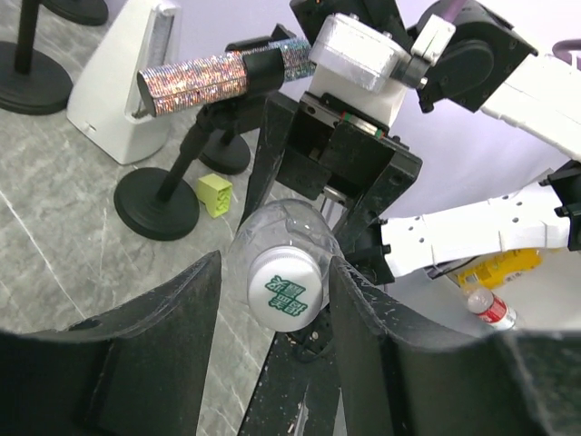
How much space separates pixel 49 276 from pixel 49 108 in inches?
8.91

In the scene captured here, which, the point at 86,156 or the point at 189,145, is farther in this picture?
the point at 86,156

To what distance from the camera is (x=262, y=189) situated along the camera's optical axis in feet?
0.83

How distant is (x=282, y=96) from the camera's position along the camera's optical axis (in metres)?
0.22

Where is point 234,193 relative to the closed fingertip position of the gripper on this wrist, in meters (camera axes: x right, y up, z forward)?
(-0.082, 0.061, 0.420)

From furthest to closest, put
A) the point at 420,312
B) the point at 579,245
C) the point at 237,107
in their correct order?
the point at 420,312, the point at 579,245, the point at 237,107

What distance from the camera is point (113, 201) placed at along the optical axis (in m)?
0.43

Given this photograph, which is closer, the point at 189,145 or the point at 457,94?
the point at 457,94

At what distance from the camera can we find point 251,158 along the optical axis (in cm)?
64.3

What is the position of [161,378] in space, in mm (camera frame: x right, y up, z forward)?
(-30, -37, 82)

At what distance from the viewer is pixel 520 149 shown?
2.104 feet

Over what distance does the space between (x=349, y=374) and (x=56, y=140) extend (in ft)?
1.55

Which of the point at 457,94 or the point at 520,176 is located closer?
the point at 457,94

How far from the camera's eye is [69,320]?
33.9cm

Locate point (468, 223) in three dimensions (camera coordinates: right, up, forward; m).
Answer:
(0.209, -0.004, 0.412)

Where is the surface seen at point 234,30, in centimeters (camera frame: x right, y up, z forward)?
(-9.7, 33.6, 62.5)

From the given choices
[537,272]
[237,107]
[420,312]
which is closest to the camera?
[237,107]

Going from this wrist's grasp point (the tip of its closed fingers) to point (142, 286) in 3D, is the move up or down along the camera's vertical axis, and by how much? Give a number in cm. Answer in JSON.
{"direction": "down", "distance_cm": 5.7}

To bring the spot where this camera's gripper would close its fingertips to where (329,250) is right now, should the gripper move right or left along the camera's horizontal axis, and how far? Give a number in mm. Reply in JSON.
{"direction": "right", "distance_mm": 26}

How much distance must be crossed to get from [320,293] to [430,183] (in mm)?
653

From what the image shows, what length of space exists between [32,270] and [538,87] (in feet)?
1.57

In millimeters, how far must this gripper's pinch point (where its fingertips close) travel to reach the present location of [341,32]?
116

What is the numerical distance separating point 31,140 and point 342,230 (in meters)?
0.39

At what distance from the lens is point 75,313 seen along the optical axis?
34.5 centimetres

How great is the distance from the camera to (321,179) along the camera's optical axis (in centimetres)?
27.7

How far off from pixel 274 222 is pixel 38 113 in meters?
0.43

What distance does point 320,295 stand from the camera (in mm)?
133
